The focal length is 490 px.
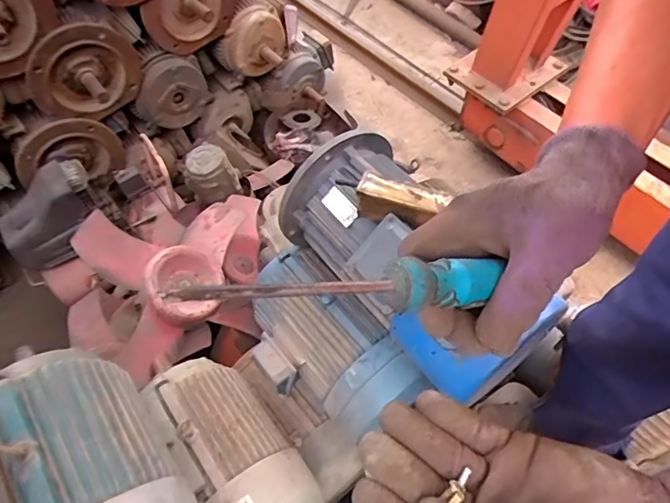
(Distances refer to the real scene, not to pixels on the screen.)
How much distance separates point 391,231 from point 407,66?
176.7 centimetres

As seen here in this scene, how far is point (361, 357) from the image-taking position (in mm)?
908

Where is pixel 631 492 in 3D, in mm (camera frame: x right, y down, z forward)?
(142, 116, 237)

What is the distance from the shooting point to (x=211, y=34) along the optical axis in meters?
1.698

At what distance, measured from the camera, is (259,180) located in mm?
1680

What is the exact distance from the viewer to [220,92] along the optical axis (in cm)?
193.1

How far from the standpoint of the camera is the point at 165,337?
113.8 cm

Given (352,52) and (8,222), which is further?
(352,52)

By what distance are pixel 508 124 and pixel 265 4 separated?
95.6cm

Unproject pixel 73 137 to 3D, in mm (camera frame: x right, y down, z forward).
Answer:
(-880, -382, 1655)

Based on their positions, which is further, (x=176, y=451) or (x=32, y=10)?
(x=32, y=10)

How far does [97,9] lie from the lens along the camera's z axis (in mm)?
1445

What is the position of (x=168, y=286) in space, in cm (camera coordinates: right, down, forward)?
(-39.7, 8.3, 117.1)

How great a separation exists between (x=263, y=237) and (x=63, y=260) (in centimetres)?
70.6

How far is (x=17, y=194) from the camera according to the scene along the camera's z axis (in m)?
1.690

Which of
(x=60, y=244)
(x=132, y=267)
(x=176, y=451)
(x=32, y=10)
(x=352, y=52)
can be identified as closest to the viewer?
(x=176, y=451)

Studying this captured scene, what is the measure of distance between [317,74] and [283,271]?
4.450ft

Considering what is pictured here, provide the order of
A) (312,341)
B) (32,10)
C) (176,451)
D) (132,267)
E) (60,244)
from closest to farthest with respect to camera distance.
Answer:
(176,451) < (312,341) < (132,267) < (32,10) < (60,244)

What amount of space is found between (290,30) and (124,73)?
62.6cm

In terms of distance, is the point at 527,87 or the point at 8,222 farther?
the point at 527,87

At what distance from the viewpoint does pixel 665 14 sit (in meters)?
0.304

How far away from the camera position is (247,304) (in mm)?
1234

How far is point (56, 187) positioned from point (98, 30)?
0.498m
